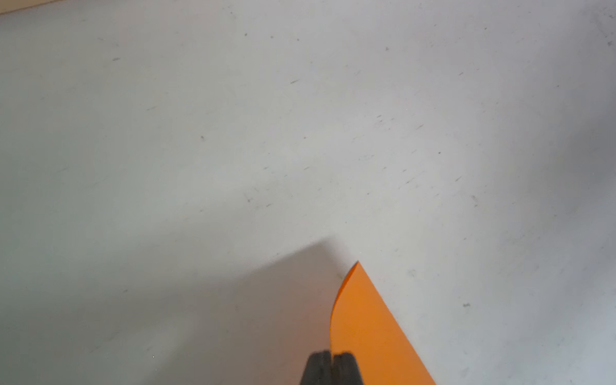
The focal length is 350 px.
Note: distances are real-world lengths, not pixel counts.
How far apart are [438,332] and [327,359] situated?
0.255 ft

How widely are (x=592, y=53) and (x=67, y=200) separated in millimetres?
310

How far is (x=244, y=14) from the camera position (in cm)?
16.1

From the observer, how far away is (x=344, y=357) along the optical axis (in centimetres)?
9.2

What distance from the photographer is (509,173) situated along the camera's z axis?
178 millimetres

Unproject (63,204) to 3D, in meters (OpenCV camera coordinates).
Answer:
(-0.084, 0.003, 0.129)

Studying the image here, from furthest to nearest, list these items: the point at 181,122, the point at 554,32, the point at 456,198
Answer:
the point at 554,32
the point at 456,198
the point at 181,122

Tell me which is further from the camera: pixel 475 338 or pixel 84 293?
pixel 475 338

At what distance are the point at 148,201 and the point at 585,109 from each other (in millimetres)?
252

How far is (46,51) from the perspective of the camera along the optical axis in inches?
5.44

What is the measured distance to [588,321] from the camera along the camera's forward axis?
17.1 centimetres

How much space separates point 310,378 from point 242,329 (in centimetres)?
5.4

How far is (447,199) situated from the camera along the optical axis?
0.541 feet

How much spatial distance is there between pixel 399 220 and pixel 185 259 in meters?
0.09

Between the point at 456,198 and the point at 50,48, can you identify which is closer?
the point at 50,48

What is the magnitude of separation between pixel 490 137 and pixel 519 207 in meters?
0.04

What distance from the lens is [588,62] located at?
21.7cm

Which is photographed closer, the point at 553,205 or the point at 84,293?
the point at 84,293

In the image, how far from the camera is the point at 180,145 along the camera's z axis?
0.465ft

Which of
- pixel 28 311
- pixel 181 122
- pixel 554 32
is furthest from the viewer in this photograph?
pixel 554 32

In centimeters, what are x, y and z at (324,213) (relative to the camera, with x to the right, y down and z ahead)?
(0.8, 0.8, 14.9)

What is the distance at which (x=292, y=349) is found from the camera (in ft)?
0.45

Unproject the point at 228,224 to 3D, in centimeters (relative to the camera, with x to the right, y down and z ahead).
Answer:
(-3.0, 1.1, 13.9)
